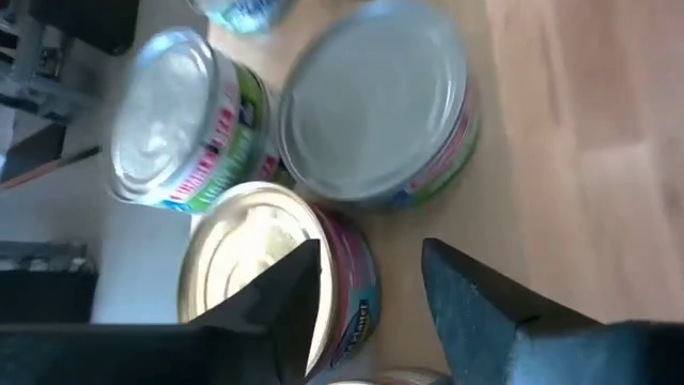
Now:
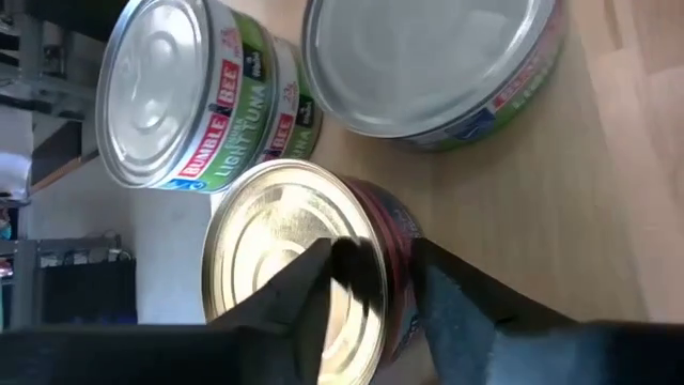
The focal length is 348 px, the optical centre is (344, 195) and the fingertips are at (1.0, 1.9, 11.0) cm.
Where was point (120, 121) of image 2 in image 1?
[125, 143]
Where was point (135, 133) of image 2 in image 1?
[137, 155]
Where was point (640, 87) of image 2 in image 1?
[574, 161]
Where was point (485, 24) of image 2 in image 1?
[423, 110]
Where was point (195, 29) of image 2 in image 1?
[202, 77]
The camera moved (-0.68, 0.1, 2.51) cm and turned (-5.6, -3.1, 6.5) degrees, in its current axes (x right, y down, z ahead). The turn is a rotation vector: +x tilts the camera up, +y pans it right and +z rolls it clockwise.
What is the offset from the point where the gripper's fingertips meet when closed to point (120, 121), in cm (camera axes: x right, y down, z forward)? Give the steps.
Same point in image 1: (125, 143)
Lens distortion: small
With the camera's turn undone = (125, 143) rotated by (5.6, 3.1, -6.5) degrees = (141, 134)
Disparity in x = 141 - 120 = 21 px
Pixels from centre = 141 - 344 = -203 px
Depth = (focal length * move right - pixels from centre * move ahead) / disparity = (348 * (-0.68) - (-203) * 2.51) / 21 = (-236.64 - (-509.53)) / 21 = 272.89 / 21 = 13.0 cm
Right of the camera = (x - centre x) * depth / focal length = (120 - 344) * 13.0 / 348 = -8.4 cm
Down from the camera = (y - centre y) * depth / focal length = (121 - 195) * 13.0 / 348 = -2.8 cm
From the fingertips = (right, down, depth) - fingertips = (-8.4, -2.8, 13.0) - (1.0, 1.9, 11.0) = (-9.4, -4.7, 2.0) cm
Between the fingers? no
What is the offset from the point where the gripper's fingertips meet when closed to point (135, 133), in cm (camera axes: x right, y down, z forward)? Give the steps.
Same point in image 1: (137, 155)
Lens distortion: small
With the camera's turn undone = (137, 155) rotated by (5.6, 3.1, -6.5) degrees = (154, 144)
Disparity in x = 154 - 135 = 19 px
Pixels from centre = 154 - 344 = -190 px
Depth = (focal length * move right - pixels from centre * move ahead) / disparity = (348 * (-0.68) - (-190) * 2.51) / 19 = (-236.64 - (-476.9)) / 19 = 240.26 / 19 = 12.6 cm
Right of the camera = (x - centre x) * depth / focal length = (135 - 344) * 12.6 / 348 = -7.6 cm
Down from the camera = (y - centre y) * depth / focal length = (133 - 195) * 12.6 / 348 = -2.2 cm
From the fingertips = (right, down, depth) - fingertips = (-7.6, -2.2, 12.6) - (1.0, 1.9, 11.0) = (-8.6, -4.1, 1.6) cm
Between the fingers? no
